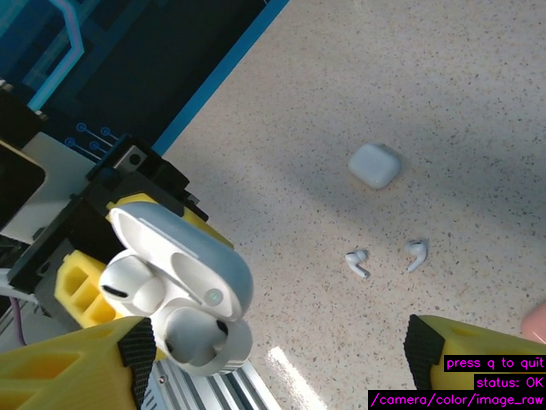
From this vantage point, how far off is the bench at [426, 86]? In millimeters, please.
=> 422 mm
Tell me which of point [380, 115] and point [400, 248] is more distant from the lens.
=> Point [380, 115]
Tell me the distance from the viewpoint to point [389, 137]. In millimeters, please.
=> 421 mm
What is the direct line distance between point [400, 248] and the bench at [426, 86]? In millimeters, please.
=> 218 mm
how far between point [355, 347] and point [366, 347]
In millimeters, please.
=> 12 mm
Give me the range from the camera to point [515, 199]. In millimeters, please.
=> 320 mm
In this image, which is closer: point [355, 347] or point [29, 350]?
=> Point [29, 350]
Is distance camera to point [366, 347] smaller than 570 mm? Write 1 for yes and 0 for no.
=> 1
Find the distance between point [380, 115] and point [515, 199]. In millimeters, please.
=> 190 mm
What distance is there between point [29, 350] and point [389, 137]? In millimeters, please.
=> 421 mm
